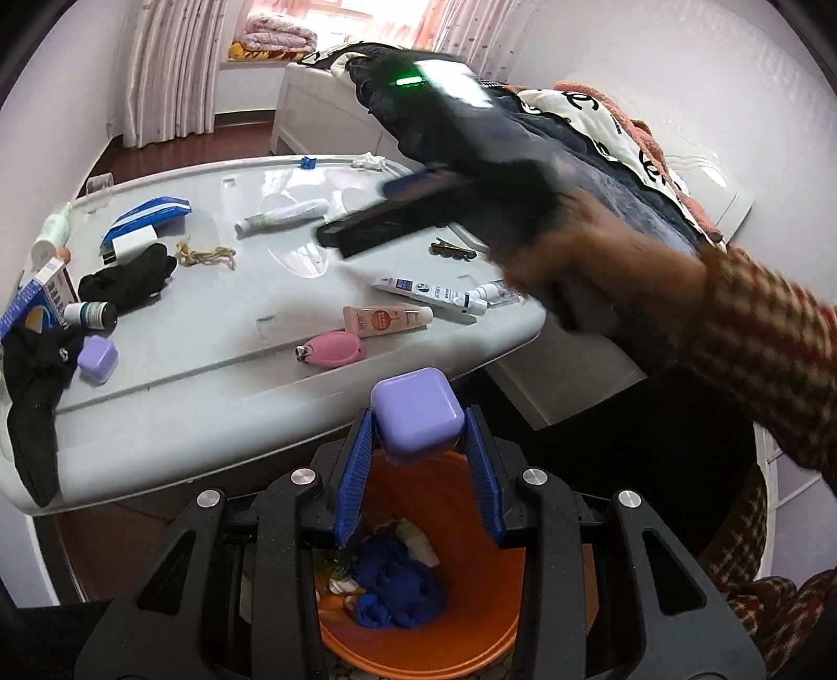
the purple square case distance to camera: 11cm
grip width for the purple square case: 3cm
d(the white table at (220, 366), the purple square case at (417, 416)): 17cm
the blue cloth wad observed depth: 31cm
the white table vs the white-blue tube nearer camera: The white table
